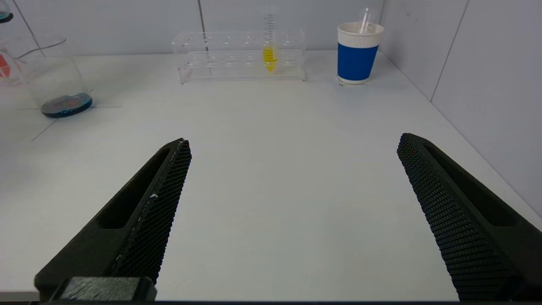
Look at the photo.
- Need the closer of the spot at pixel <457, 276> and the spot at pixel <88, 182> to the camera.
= spot at pixel <457, 276>
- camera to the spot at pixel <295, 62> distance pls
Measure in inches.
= 21.5
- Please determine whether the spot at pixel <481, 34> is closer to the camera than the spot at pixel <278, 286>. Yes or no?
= No.
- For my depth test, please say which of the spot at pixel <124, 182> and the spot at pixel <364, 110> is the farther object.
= spot at pixel <364, 110>
